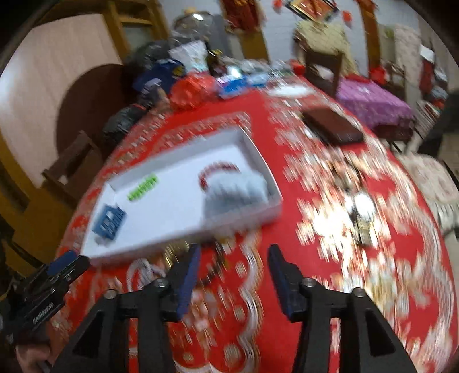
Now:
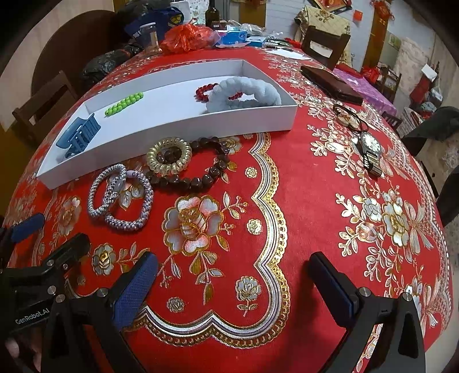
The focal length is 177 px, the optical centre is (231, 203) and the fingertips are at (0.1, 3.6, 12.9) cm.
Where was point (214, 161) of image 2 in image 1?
[213, 260]
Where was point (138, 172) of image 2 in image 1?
[160, 269]
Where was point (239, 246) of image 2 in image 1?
[228, 327]
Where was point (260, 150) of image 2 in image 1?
[250, 245]
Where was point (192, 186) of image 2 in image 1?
[197, 285]
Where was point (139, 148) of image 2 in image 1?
[159, 247]
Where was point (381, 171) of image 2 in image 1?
[373, 240]
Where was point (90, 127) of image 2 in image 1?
[116, 213]
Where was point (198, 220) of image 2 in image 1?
[202, 308]
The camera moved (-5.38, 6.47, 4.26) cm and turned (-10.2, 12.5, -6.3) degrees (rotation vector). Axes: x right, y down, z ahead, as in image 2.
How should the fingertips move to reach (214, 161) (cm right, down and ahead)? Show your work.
In image 1: (213, 260)
Lens distortion: small
Corrected for the turn = (213, 260) rotated by (10.2, -12.5, 6.3) degrees = (169, 224)
Shift in y = 224 - 161 = 63 px
Pixels from centre = 224 - 203 = 21 px
Depth = (focal length × move down - pixels from centre × move ahead) / shift = (177 × 6.47 - 21 × 4.26) / 63 = (1145.19 - 89.46) / 63 = 1055.73 / 63 = 16.8 cm
Right of the camera ≈ -1.6 cm
Down from the camera ≈ -4.2 cm
Offset = (right, down, depth) - fingertips = (-1.6, -4.2, 16.8) - (0.1, 3.6, 12.9) = (-1.7, -7.8, 3.9) cm
Between the fingers? no
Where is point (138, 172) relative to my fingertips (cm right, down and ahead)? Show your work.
In image 1: (160, 269)
Lens distortion: too large to triangulate
Depth ≈ 14.0 cm
Right of the camera ≈ -8.2 cm
Down from the camera ≈ -2.8 cm
Offset = (right, down, depth) - fingertips = (-8.2, -2.8, 14.0) - (0.1, 3.6, 12.9) = (-8.3, -6.4, 1.1) cm
Between the fingers? no
